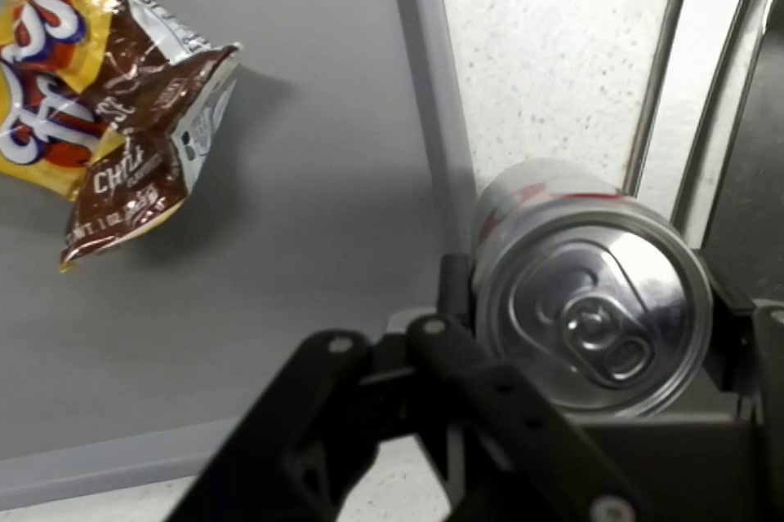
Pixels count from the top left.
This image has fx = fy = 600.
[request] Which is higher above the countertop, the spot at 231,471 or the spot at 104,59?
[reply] spot at 231,471
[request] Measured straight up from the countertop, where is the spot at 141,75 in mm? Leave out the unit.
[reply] 23
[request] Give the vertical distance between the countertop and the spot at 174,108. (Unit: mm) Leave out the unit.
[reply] 57
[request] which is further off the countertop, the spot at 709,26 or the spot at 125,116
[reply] spot at 125,116
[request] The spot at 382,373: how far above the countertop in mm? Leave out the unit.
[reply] 184
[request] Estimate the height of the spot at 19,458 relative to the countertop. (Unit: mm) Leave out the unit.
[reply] 0
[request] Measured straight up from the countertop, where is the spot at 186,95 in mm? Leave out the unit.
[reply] 55
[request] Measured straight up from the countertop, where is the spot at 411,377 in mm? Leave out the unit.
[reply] 184
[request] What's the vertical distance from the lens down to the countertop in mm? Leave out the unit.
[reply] 288
